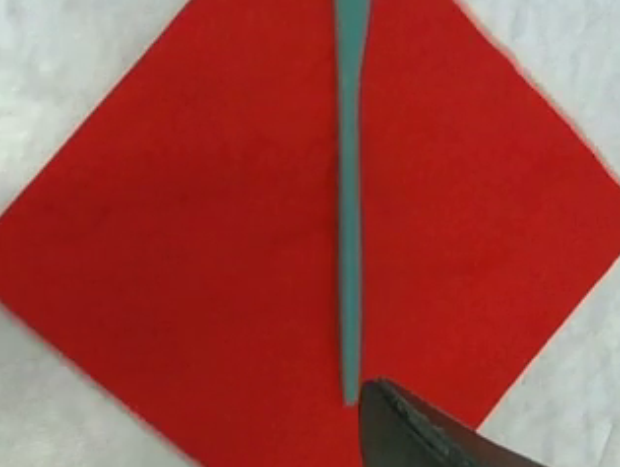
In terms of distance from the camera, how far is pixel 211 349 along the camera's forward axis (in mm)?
286

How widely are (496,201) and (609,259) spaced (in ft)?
0.20

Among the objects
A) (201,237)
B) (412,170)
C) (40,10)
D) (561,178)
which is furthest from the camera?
(561,178)

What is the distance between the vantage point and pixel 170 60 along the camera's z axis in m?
0.28

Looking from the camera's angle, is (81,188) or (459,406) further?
(459,406)

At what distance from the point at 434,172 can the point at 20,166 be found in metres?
0.16

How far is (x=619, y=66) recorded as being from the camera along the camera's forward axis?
349 mm

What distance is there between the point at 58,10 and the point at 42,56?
1.6 centimetres

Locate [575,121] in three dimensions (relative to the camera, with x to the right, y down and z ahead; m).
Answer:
(0.107, -0.045, 0.342)

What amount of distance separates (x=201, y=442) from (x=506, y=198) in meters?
0.16

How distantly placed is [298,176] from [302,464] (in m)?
0.11

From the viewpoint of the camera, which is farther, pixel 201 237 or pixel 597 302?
pixel 597 302

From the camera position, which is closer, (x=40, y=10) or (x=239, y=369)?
(x=40, y=10)

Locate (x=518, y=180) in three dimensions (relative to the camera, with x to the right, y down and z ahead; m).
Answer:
(0.082, -0.020, 0.331)

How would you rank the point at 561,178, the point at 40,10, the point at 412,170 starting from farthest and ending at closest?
the point at 561,178
the point at 412,170
the point at 40,10

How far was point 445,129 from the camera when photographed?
0.32m

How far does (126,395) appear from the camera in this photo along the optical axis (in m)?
0.28

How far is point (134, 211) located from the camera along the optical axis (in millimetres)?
272

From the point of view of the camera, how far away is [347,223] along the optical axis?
301 millimetres

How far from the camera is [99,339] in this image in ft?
0.89

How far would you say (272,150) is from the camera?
0.29 m

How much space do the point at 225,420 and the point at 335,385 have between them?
4.6 cm

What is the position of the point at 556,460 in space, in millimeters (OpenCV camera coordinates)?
(106, 99, 349)
